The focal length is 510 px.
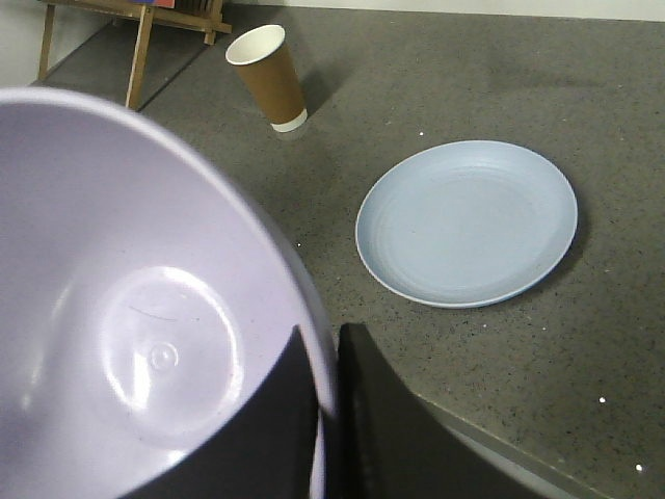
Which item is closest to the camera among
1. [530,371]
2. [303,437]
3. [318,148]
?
[303,437]

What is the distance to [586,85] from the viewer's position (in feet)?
2.077

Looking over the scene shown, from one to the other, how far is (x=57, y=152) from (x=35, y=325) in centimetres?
6.0

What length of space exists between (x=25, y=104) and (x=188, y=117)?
80.7 cm

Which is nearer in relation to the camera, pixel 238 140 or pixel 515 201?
pixel 515 201

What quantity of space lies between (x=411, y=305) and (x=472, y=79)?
364mm

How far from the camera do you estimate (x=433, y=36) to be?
806 mm

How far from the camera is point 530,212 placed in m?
0.527

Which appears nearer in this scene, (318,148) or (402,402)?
(402,402)

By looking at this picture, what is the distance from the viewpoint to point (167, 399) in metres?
0.157

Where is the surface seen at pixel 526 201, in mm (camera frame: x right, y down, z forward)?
(196, -35, 538)

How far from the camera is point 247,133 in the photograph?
2.611ft

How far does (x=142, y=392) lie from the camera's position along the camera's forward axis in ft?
0.520

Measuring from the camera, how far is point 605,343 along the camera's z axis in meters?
0.432

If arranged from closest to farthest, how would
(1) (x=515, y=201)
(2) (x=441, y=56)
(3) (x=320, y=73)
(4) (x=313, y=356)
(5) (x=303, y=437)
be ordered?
(5) (x=303, y=437)
(4) (x=313, y=356)
(1) (x=515, y=201)
(2) (x=441, y=56)
(3) (x=320, y=73)

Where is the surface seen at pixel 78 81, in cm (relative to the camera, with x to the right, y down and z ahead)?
(-56.5, -33.3, 111.5)

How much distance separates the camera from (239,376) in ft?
0.497

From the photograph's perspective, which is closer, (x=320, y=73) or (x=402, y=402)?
(x=402, y=402)

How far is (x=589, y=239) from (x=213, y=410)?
44.4cm

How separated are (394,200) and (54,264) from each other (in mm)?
461

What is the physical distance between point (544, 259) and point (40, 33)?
3.963 ft

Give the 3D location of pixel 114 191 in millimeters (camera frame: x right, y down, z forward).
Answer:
(-61, -12, 140)

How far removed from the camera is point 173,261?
0.493ft
